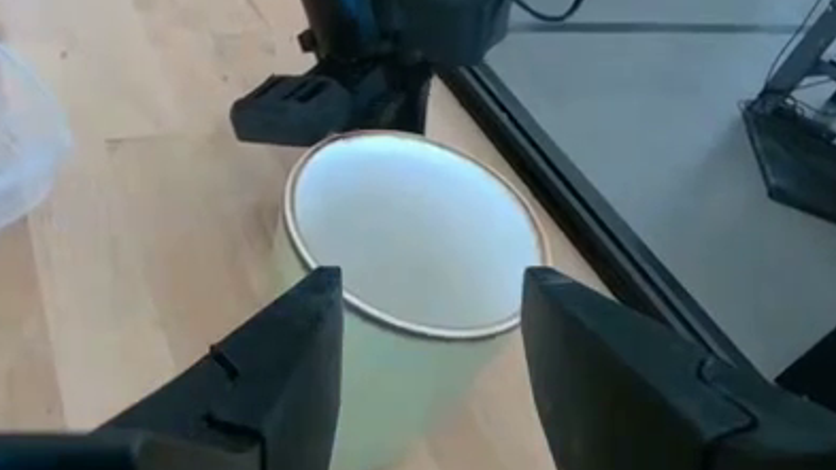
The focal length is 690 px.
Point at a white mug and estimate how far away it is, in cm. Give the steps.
Position in the image: (405, 213)
Opposite edges: (376, 132), (450, 402)
Size in the image = √((450 - 376)² + (402 - 132)²) = 280 px
Physical size ≈ 10.0 cm
Distance = focal length · physical size / size in the image = 690 · 10.0 / 280 = 24.6 cm
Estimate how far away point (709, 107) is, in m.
2.52
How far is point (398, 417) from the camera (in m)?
0.24
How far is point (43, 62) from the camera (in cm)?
42.0
